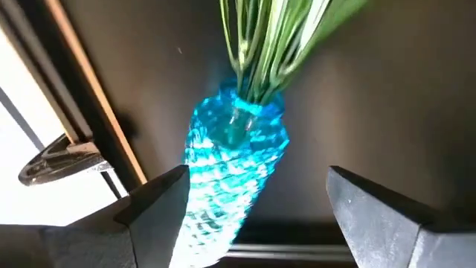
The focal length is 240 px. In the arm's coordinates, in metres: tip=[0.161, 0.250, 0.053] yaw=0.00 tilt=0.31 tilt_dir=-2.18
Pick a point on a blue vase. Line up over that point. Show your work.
Blue vase: at (234, 161)
Spot straight below the gripper: (264, 163)
Error right in the image ≈ -0.014 m
Error up in the image ≈ 0.001 m
Image right, in the arm's axes = (cos(yaw), sin(yaw)) = (cos(0.00), sin(0.00)) = (1.000, 0.000)
Image up, in the arm's axes = (-sin(yaw), cos(yaw)) = (0.000, 1.000)
Move = error right × image right + error up × image up = -0.014 × (1.000, 0.000) + 0.001 × (0.000, 1.000) = (-0.014, 0.001) m
Target = tip + move = (0.161, 0.250) + (-0.014, 0.001) = (0.147, 0.251) m
Distance to move = √((-0.014)² + 0.001²) = 0.014 m
Already lined up (within 0.02 m)? 0.014 < 0.02, so yes
